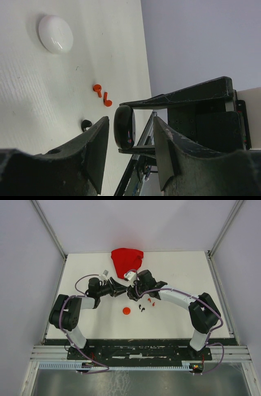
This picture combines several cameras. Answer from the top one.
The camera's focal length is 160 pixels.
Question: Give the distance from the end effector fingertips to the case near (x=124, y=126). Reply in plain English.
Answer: The distance separating the case near (x=124, y=126) from the fingertips is 1.5 centimetres.

